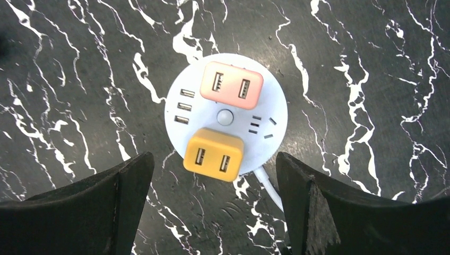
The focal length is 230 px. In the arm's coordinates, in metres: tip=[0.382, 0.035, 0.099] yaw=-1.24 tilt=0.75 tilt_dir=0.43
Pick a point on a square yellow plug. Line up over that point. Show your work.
Square yellow plug: pixel (214, 154)
Going straight down, the gripper lands at: (215, 152)
Error right in the image ≈ -0.002 m
Error up in the image ≈ -0.002 m
Image right, in the arm's axes = (cos(yaw), sin(yaw)) = (cos(-1.24), sin(-1.24)) = (0.325, -0.946)
Image up, in the arm's axes = (-sin(yaw), cos(yaw)) = (0.946, 0.325)
Move = error right × image right + error up × image up = -0.002 × (0.325, -0.946) + (-0.002) × (0.946, 0.325) = (-0.003, 0.001) m
New position = tip + move = (0.382, 0.035) + (-0.003, 0.001) = (0.379, 0.036) m
Length of the move = √((-0.003)² + 0.001²) = 0.003 m
Lined up before moving (within 0.02 m)? 0.003 < 0.02, so yes
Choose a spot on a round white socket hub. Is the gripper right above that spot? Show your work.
Round white socket hub: pixel (276, 113)
Going straight down, the gripper lands at: (215, 152)
Error right in the image ≈ 0.047 m
Error up in the image ≈ 0.024 m
Image right, in the arm's axes = (cos(yaw), sin(yaw)) = (cos(-1.24), sin(-1.24)) = (0.325, -0.946)
Image up, in the arm's axes = (-sin(yaw), cos(yaw)) = (0.946, 0.325)
Move = error right × image right + error up × image up = 0.047 × (0.325, -0.946) + 0.024 × (0.946, 0.325) = (0.038, -0.037) m
New position = tip + move = (0.382, 0.035) + (0.038, -0.037) = (0.420, -0.002) m
Length of the move = √(0.038² + (-0.037)²) = 0.053 m
Lined up (within 0.02 m)? 0.053 ≥ 0.02, so no
